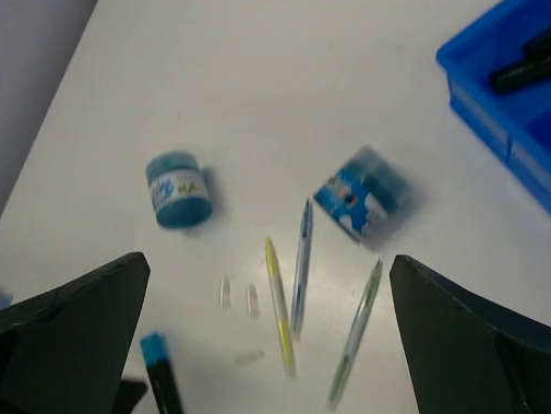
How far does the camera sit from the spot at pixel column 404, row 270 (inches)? 5.2 in.
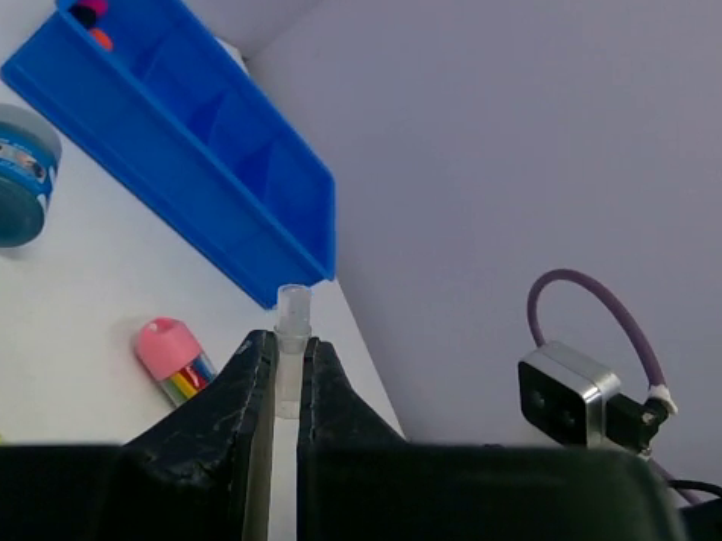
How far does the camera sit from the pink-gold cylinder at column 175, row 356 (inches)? 17.0 in.
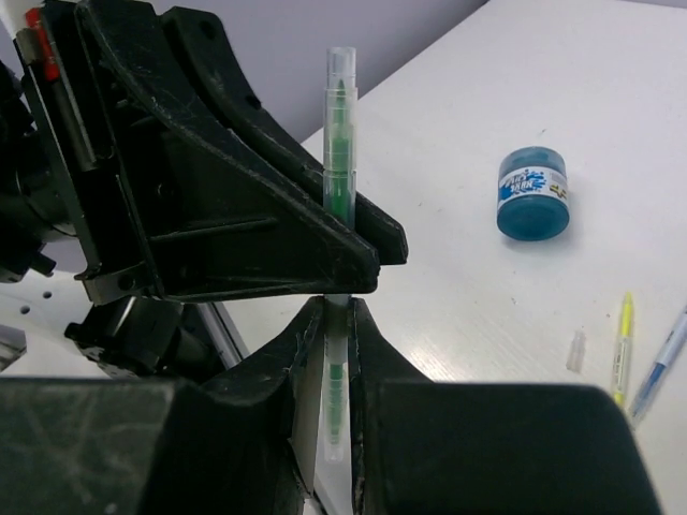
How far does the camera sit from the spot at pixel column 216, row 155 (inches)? 5.0 in.
